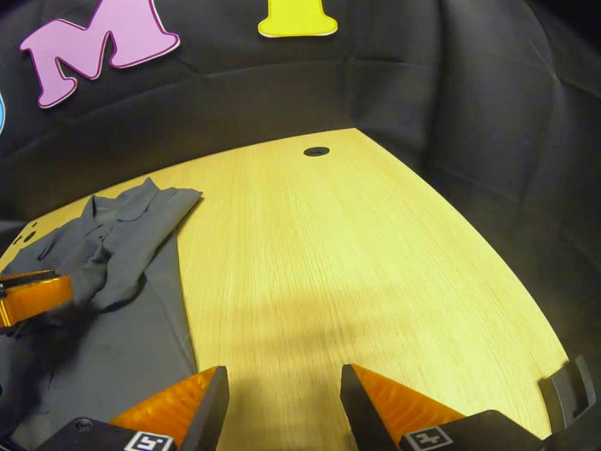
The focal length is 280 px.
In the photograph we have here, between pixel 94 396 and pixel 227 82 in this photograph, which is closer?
pixel 94 396

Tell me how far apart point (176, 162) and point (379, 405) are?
28.16 inches

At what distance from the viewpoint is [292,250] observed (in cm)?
32.0

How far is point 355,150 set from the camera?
55.5 centimetres

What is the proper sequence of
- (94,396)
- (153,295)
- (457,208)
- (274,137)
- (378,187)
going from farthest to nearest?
(274,137)
(457,208)
(378,187)
(153,295)
(94,396)

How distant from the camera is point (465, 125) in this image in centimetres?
48.1

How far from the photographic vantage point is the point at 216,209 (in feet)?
1.42

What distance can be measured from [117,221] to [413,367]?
55.5 centimetres

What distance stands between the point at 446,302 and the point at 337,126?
0.58 metres

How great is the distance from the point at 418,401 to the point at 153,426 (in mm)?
109

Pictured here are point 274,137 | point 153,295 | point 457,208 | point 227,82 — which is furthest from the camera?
point 274,137

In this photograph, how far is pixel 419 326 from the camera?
0.683 feet

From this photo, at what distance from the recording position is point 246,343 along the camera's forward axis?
221mm

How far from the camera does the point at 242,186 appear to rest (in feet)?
1.60

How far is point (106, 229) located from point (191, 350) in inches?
15.25

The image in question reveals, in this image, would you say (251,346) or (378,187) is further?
(378,187)

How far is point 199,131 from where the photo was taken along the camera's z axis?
0.59 metres

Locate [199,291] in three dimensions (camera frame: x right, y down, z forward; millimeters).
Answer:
(-113, 83, 283)

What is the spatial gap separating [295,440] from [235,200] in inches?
15.47

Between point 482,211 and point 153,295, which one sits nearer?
point 153,295

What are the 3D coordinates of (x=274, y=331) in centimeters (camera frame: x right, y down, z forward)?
(-2.2, 10.7, 22.8)

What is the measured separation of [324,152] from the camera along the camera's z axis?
1.852 ft

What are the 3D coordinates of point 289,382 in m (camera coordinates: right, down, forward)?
(-0.006, 0.139, 0.183)
